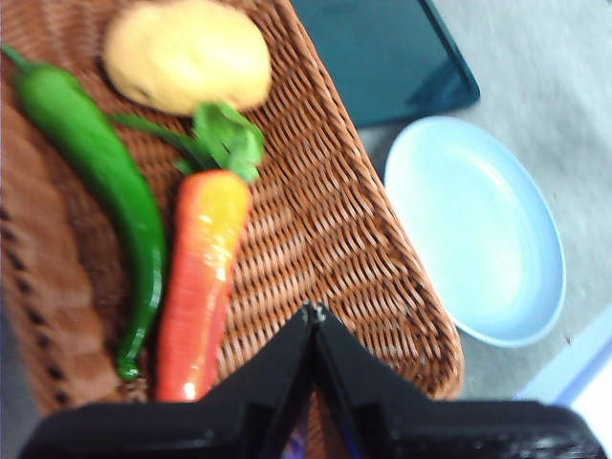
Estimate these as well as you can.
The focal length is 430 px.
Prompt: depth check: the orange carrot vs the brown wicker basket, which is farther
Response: brown wicker basket

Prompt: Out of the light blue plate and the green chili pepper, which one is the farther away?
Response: light blue plate

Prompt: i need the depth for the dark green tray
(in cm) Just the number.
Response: 42.1

